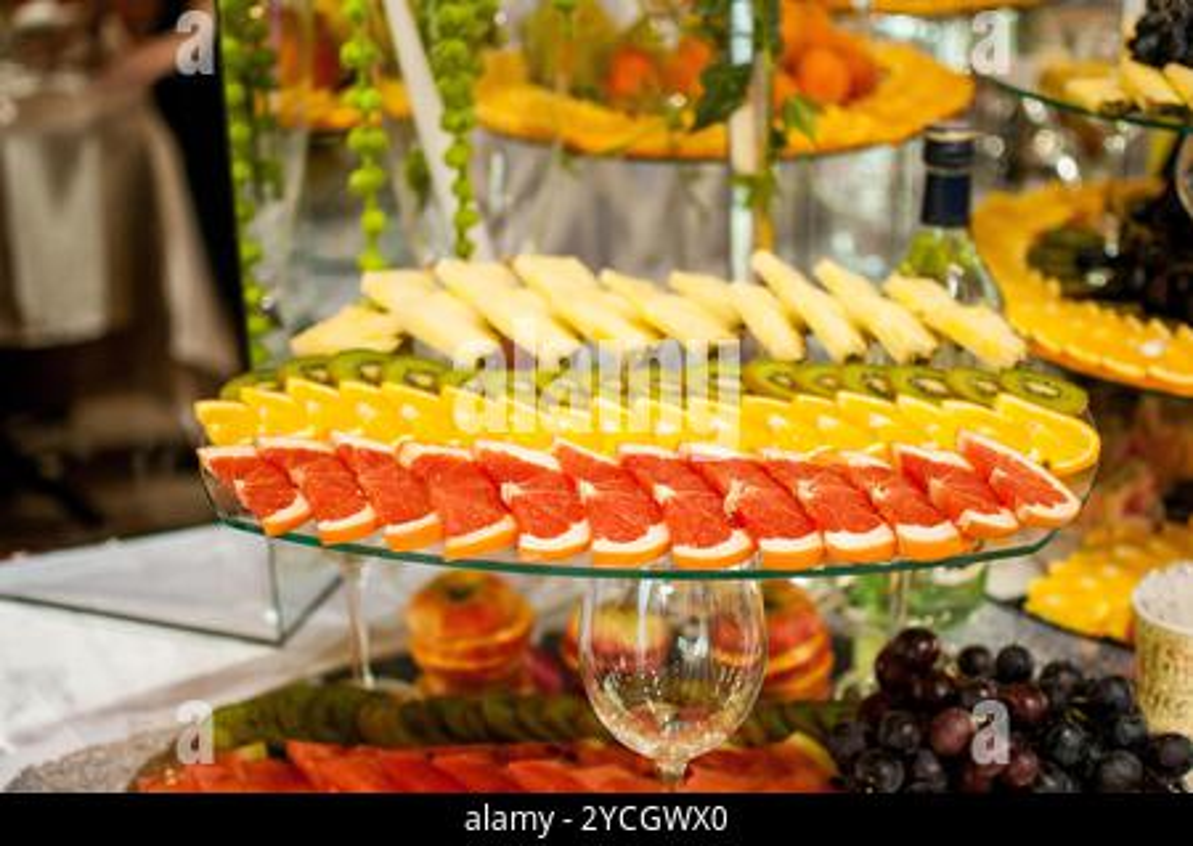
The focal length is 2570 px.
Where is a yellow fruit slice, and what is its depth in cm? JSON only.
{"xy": [1053, 433], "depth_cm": 119.5}
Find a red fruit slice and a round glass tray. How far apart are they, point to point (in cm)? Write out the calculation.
Red fruit slice: at (762, 507), depth ≈ 111.6 cm
Round glass tray: at (650, 571), depth ≈ 109.4 cm
Difference across the image ≈ 5.6 cm
Depth difference = 111.6 − 109.4 = 2.2 cm
Straight-line distance = √(difference across the image² + depth difference²) = √(5.6² + 2.2²) = 6.0 cm
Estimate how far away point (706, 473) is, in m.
1.148
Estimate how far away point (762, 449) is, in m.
1.174
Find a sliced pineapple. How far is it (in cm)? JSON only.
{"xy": [510, 308], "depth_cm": 128.3}
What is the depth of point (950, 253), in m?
1.421
